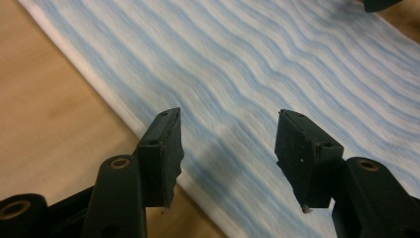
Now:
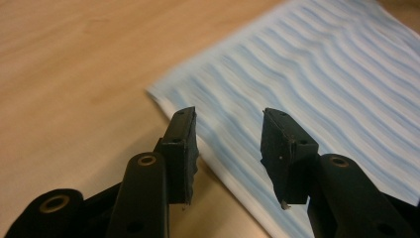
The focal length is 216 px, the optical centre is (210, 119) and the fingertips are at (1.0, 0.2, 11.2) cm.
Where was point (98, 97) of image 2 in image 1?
[56, 110]
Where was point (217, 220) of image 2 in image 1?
out of view
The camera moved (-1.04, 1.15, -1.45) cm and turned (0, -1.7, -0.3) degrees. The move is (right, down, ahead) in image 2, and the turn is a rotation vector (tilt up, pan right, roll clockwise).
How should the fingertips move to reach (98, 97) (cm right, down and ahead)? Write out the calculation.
In image 1: (56, 110)
Lens distortion: small
Corrected for the turn = (56, 110) rotated by (0, 1.7, 0.3) degrees = (66, 109)
Disparity in x = 66 − 98 = -32 px
Pixels from centre = 66 − 210 = -144 px
Depth = (focal length × move right − pixels from centre × move ahead) / disparity = (216 × (-1.04) − (-144) × (-1.45)) / (-32) = (-224.64 − 208.8) / (-32) = -433.44 / (-32) = 13.5 cm
Right of the camera = (x − centre x) × depth / focal length = (98 − 210) × 13.5 / 216 = -7.0 cm
Down from the camera = (y − centre y) × depth / focal length = (97 − 119) × 13.5 / 216 = -1.4 cm
From the fingertips = (right, down, depth) − fingertips = (-7.0, -1.4, 13.5) − (1.0, 0.2, 11.2) = (-8.0, -1.6, 2.3) cm
Between the fingers? no
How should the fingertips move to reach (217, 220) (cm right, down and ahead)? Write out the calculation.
In image 1: out of view, so can't triangulate
Depth by eye ≈ 12.3 cm
Right of the camera = (x − centre x) × depth / focal length = (217 − 210) × 12.3 / 216 = 0.4 cm
Down from the camera = (y − centre y) × depth / focal length = (220 − 119) × 12.3 / 216 = 5.8 cm
From the fingertips = (right, down, depth) − fingertips = (0.4, 5.8, 12.3) − (1.0, 0.2, 11.2) = (-0.6, 5.6, 1.1) cm
Between the fingers? no
